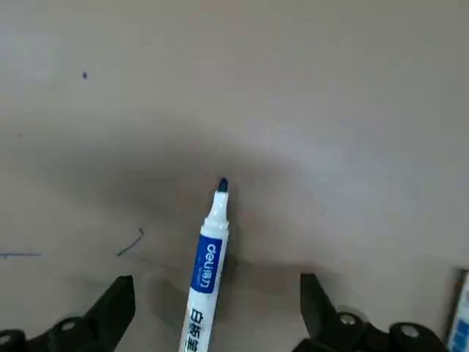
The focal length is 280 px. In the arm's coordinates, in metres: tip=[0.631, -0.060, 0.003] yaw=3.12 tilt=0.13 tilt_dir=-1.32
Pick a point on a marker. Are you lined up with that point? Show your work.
Marker: pixel (208, 259)
Where the gripper would land: (219, 276)
Gap right in the image ~ -0.004 m
Gap up in the image ~ 0.013 m
Image right, in the arm's axes = (cos(yaw), sin(yaw)) = (cos(3.12), sin(3.12)) = (-1.000, 0.022)
Image up, in the arm's axes = (-sin(yaw), cos(yaw)) = (-0.022, -1.000)
Move = gap right * image right + gap up * image up = -0.004 * (-1.000, 0.022) + 0.013 * (-0.022, -1.000) = (0.004, -0.013) m
Target = tip + move = (0.631, -0.060) + (0.004, -0.013) = (0.635, -0.073) m
Length of the move = sqrt(0.004**2 + (-0.013)**2) = 0.014 m
Lined up (within 0.02 m)? 0.014 < 0.02, so yes
